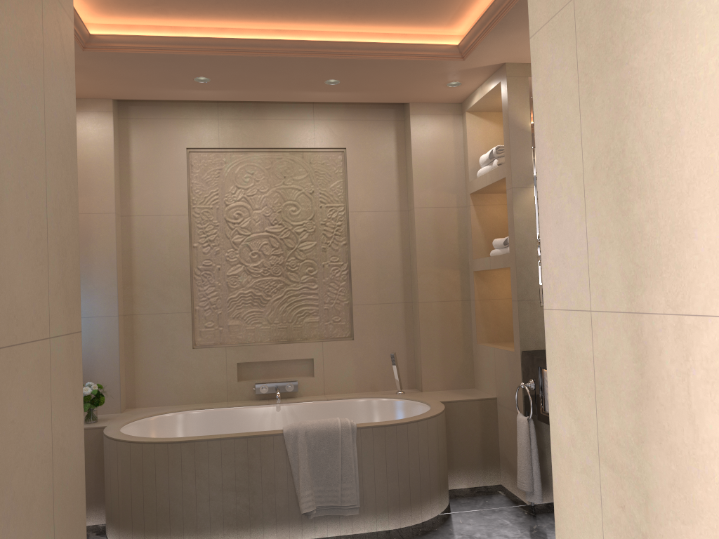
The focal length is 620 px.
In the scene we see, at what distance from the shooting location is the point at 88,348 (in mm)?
3816

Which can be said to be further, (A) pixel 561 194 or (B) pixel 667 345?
(A) pixel 561 194

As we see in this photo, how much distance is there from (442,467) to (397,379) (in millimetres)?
796

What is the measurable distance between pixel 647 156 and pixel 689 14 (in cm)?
22

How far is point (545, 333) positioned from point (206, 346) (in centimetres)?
306

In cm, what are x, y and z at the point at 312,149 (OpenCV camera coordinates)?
(-33, -82, 428)

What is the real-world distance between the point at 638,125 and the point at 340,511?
2.56m

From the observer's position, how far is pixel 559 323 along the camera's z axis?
1.36 metres

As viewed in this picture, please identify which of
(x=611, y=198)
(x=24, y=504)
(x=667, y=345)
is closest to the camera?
(x=24, y=504)

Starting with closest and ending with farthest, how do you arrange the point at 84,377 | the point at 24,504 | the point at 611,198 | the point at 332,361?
the point at 24,504 < the point at 611,198 < the point at 84,377 < the point at 332,361

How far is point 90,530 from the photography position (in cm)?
334

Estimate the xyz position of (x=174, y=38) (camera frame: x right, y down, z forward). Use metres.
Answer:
(-0.95, -1.18, 3.19)

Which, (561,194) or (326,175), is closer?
(561,194)

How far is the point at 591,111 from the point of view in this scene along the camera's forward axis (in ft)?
3.97

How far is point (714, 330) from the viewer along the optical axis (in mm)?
909

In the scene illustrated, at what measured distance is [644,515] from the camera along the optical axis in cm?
109

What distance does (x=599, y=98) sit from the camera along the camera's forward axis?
1.18 metres

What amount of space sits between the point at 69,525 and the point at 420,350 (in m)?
3.19

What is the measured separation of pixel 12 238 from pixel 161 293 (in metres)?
3.24

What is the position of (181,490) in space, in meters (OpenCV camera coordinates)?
(-0.86, 1.07, 3.01)

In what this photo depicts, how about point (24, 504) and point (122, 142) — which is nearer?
point (24, 504)

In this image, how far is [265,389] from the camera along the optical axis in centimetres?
405

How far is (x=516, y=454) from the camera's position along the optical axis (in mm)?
3596
